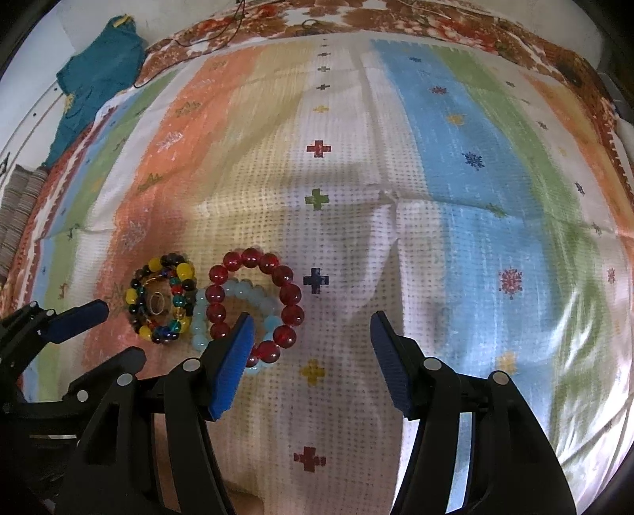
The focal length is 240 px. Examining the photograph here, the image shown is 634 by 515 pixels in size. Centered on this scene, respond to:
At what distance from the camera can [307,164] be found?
7.21 inches

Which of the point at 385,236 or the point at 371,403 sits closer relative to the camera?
the point at 371,403

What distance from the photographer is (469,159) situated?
0.173 metres

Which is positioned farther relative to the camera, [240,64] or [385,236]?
[240,64]

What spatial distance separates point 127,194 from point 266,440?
11.15 inches

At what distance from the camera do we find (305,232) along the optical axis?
0.162 metres

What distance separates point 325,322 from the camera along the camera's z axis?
14.1 centimetres

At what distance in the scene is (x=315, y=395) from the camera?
126mm

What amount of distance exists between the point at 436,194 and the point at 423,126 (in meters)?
0.082

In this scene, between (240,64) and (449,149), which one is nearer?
(449,149)

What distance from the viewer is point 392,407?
0.114 m

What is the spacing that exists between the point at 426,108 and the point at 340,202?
159 mm

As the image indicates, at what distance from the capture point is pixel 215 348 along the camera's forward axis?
0.280ft

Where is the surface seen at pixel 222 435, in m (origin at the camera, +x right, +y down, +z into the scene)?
(-0.063, 0.118, 0.122)

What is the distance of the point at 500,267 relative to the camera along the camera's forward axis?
13.5cm

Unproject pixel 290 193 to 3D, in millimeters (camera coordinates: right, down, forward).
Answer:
(-19, -48, 174)

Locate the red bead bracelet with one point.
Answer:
[254, 305]

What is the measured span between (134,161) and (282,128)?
210mm
